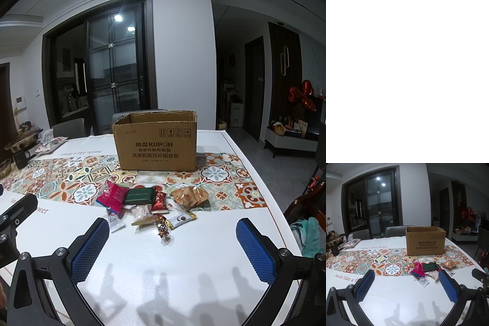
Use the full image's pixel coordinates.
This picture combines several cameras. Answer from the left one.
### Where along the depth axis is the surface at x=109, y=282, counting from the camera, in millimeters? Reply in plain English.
The distance from the camera to the surface at x=109, y=282 is 183 mm.

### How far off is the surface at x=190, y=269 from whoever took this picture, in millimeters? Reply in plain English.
From the viewpoint of this photo, the surface at x=190, y=269 is 200 mm away.

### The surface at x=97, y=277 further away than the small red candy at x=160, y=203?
No

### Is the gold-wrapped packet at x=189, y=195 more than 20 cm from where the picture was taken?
Yes

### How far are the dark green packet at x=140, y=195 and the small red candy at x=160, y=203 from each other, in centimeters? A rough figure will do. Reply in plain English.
The vector from the dark green packet at x=140, y=195 to the small red candy at x=160, y=203 has a length of 5 cm.

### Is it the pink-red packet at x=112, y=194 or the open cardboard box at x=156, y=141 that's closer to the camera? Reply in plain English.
Between the pink-red packet at x=112, y=194 and the open cardboard box at x=156, y=141, the one that comes first in depth is the pink-red packet.

